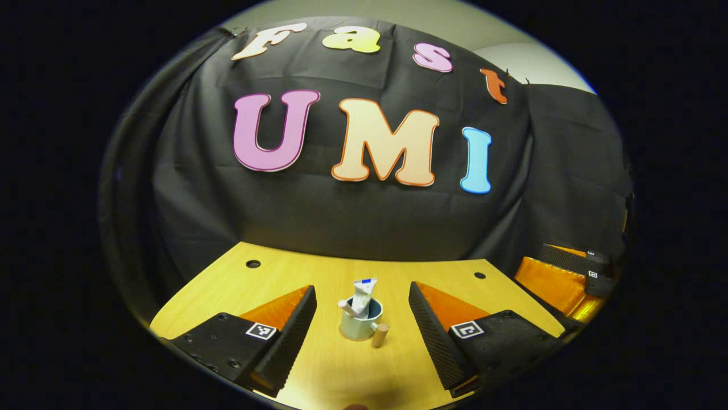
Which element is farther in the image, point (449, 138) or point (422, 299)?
point (449, 138)

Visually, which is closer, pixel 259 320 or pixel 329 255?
pixel 259 320

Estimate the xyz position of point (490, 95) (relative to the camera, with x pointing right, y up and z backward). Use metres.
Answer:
(0.571, 0.567, -0.510)

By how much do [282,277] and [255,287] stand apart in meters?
0.10

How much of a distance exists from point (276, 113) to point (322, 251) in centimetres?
56.1

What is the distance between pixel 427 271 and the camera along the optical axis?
620mm

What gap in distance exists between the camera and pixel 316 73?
41.7 cm

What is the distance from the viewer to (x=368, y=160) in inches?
21.27

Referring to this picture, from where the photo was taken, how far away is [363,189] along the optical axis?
1.878ft

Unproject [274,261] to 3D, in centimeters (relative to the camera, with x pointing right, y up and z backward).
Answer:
(-30.0, -20.8, -53.8)

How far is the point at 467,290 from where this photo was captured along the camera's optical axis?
19.47 inches

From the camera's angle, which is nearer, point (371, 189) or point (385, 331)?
point (385, 331)

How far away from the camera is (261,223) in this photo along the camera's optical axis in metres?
0.56

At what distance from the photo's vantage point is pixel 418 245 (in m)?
0.68

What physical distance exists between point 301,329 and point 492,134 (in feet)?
2.88

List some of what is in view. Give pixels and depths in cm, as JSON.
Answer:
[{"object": "cup", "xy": [359, 324], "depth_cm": 26.8}]

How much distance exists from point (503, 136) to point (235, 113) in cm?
105.5

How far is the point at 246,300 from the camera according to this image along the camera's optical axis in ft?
1.07
